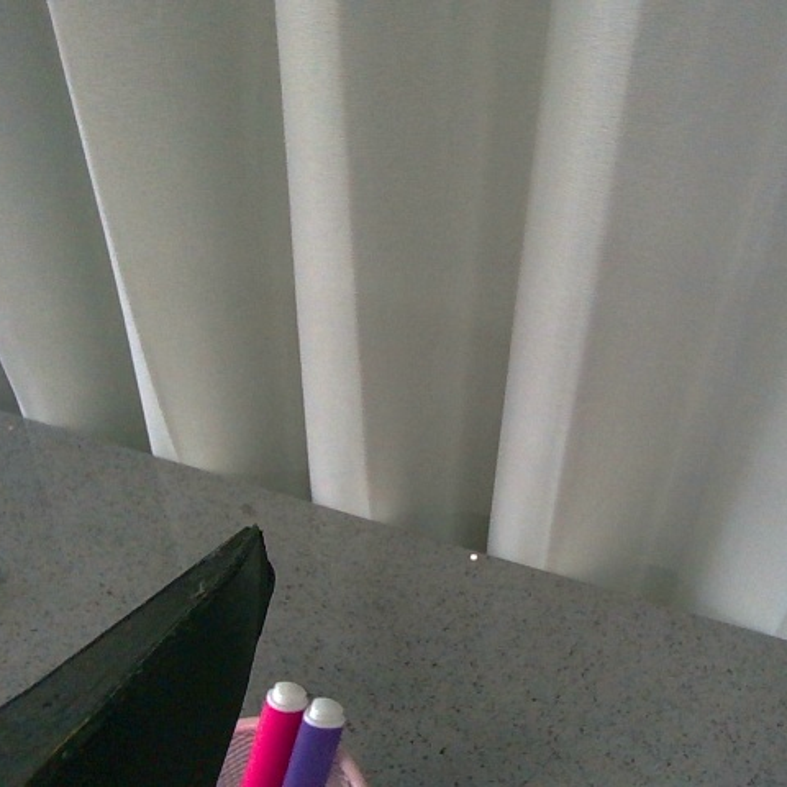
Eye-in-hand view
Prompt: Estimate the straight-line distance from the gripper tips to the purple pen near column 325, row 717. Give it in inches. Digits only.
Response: 6.5

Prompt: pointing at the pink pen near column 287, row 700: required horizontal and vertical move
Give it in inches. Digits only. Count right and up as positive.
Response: (-2.9, -5.4)

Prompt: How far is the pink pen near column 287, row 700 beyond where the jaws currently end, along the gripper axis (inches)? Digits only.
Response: 2.8

